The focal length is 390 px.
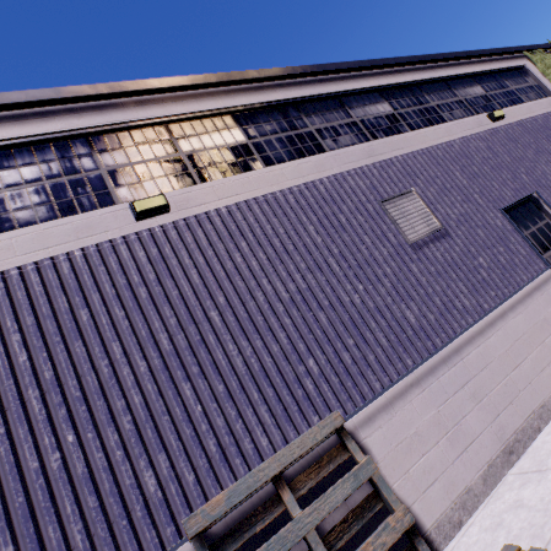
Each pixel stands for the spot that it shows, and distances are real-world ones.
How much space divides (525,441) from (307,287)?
12.6 feet

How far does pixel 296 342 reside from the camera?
5.41 meters

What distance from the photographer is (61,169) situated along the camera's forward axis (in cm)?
588

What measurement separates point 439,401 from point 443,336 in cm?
100

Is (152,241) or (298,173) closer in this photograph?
(152,241)

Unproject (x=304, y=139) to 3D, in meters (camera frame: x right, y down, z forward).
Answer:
(0.59, -2.69, 7.43)

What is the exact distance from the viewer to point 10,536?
158 inches

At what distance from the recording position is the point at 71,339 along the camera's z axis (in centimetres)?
481

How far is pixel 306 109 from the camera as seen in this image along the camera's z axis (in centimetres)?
783

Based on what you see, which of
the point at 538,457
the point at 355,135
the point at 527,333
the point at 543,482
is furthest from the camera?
the point at 355,135

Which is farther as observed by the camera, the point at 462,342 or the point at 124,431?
the point at 462,342

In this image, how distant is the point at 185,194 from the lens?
19.8 feet

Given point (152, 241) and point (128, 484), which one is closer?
point (128, 484)

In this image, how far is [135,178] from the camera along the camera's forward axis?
20.0ft

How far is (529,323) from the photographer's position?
6564 mm

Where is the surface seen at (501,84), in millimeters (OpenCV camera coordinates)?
(6886, -5847, 10722)

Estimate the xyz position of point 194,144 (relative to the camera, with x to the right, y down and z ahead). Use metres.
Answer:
(-1.35, -2.26, 6.69)

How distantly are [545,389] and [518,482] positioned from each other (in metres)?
1.87

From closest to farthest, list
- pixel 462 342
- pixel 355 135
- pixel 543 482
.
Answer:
pixel 543 482 < pixel 462 342 < pixel 355 135

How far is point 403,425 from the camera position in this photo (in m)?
5.25

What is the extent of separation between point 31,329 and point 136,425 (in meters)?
1.58

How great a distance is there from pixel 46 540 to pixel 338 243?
475 cm

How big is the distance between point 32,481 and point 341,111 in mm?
7683
